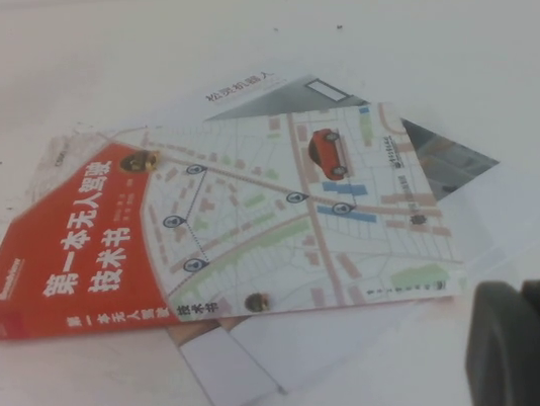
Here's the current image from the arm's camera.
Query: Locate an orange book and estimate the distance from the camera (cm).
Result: x=78, y=257, 33.6 centimetres
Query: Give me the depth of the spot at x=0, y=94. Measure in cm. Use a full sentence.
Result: The camera is separated from the spot at x=0, y=94 by 56.3 centimetres.
